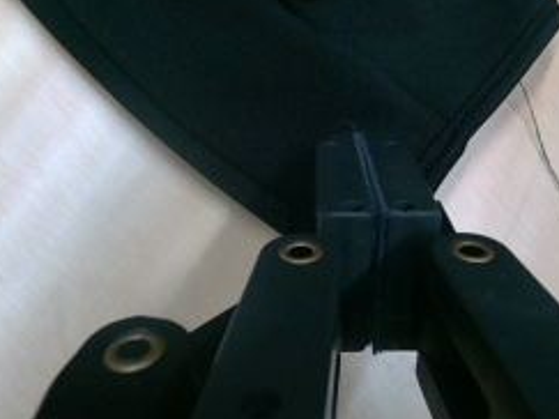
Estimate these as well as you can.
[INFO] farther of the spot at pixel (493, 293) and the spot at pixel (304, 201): spot at pixel (304, 201)
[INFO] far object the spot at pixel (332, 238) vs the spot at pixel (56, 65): spot at pixel (56, 65)
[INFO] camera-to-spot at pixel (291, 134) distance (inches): 4
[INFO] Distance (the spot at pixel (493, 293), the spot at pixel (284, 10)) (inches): 3
